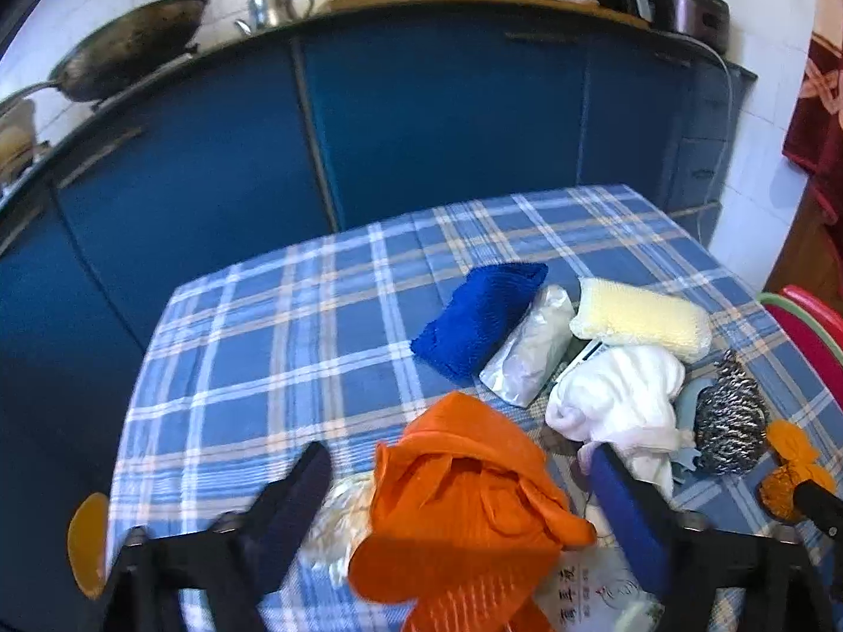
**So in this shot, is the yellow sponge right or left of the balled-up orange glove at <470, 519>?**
right

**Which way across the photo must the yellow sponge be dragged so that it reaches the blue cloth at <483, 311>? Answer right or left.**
left

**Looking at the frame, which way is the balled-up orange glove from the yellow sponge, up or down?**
down

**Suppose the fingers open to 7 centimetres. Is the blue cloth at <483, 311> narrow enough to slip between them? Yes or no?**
yes

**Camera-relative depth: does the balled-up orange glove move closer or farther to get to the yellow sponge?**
farther

